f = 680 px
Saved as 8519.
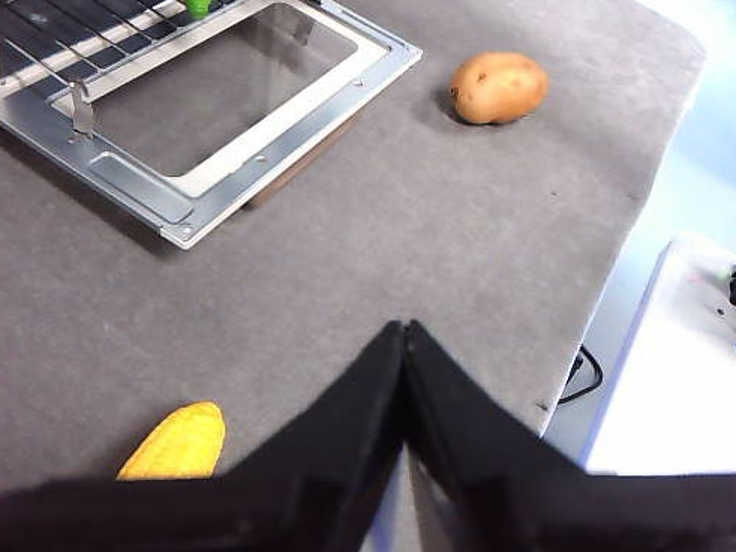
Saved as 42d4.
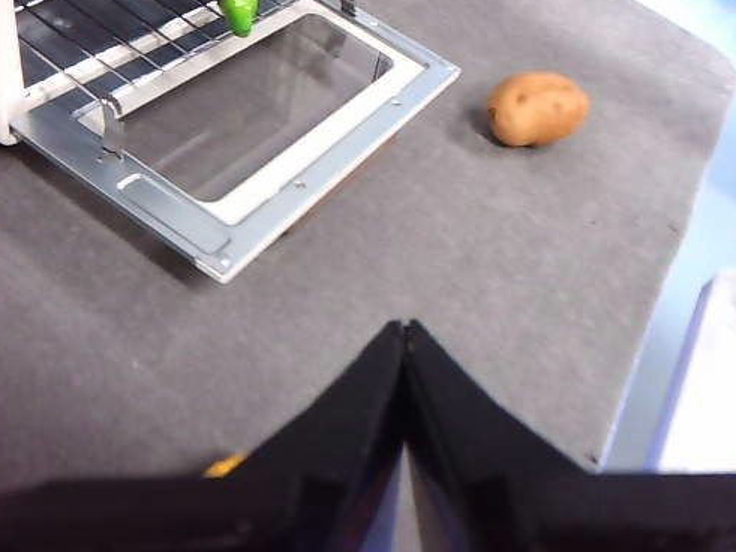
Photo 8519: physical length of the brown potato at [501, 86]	9 cm
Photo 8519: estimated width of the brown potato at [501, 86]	6 cm
